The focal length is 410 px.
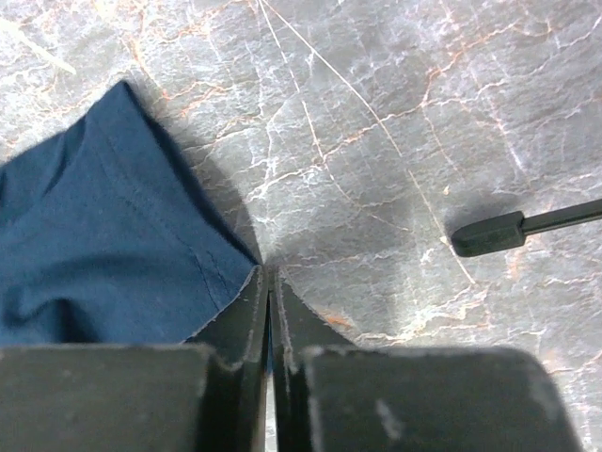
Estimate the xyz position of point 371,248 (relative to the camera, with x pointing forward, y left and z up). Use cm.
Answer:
(14.8, -2.5, -0.8)

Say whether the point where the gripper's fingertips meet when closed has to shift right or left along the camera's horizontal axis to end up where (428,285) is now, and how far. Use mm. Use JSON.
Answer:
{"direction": "right", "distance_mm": 57}

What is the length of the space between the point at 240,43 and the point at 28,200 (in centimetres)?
10.4

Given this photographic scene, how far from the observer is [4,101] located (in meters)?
0.152

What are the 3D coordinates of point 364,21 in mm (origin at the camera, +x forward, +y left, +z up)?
(136, -21, 68)

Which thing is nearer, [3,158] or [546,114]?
[546,114]

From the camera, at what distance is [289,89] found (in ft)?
0.465

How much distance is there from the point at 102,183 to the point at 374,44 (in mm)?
110

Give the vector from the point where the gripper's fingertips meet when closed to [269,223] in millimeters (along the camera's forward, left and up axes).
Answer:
(1, 0, 18)

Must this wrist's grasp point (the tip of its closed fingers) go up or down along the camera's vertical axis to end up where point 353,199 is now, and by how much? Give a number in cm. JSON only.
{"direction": "up", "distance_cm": 2.7}

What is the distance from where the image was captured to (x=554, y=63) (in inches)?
5.23

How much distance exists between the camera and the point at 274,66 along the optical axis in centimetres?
14.1

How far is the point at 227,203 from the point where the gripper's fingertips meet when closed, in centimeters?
3.0

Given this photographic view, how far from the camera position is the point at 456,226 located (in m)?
0.144

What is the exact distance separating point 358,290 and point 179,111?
93 mm

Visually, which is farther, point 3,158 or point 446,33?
point 3,158

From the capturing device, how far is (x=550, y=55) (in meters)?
0.132

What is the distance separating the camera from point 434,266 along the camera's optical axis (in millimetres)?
147

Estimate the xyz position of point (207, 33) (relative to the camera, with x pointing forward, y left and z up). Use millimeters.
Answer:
(141, 33, 68)

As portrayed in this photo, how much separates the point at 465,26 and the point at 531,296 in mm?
93

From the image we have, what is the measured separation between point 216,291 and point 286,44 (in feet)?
0.303

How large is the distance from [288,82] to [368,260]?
69 millimetres

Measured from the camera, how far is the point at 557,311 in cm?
14.6

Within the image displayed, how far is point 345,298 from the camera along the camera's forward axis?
15.2 cm
